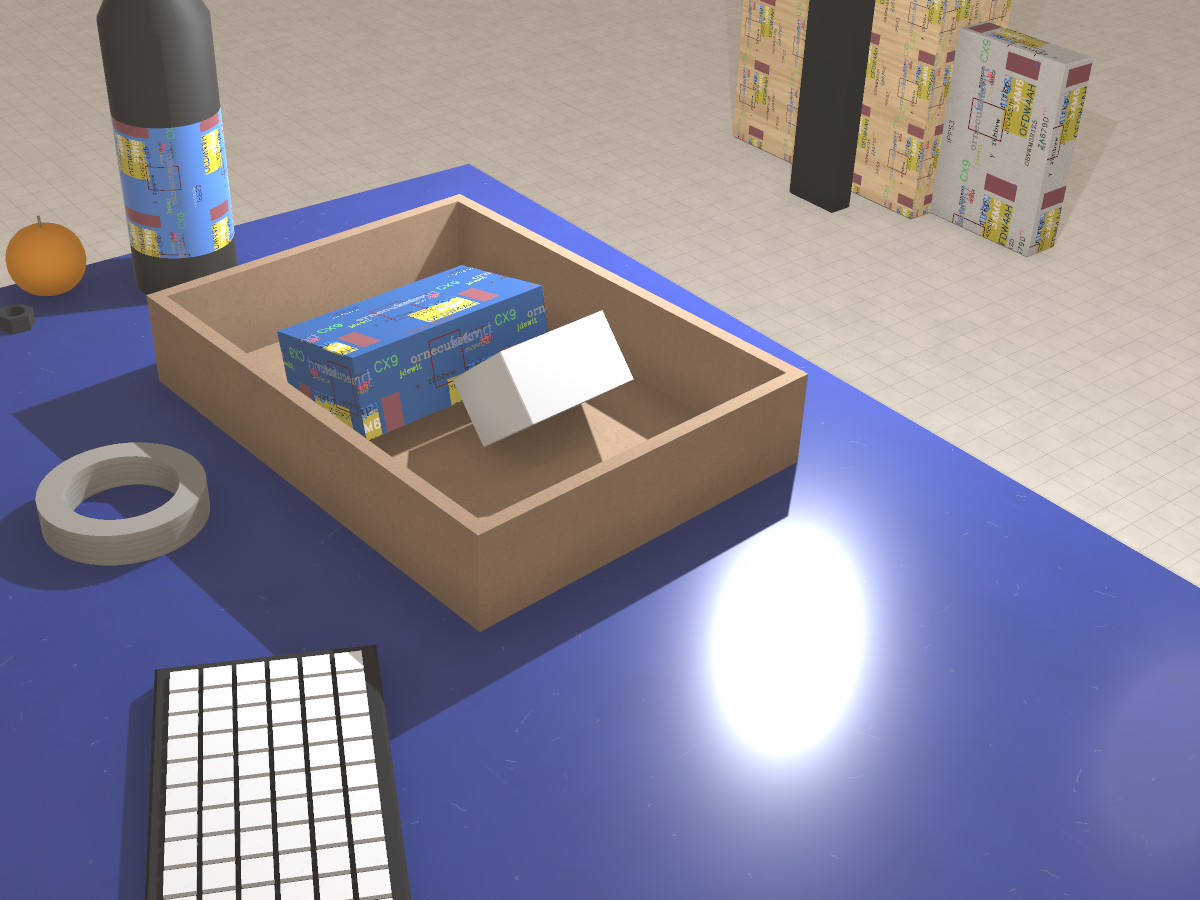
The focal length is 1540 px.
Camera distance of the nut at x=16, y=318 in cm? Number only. 125.7
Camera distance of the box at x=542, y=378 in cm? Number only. 108.9
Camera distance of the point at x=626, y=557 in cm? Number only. 103.5
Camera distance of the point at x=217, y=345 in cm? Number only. 110.6
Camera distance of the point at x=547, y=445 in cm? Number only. 114.1
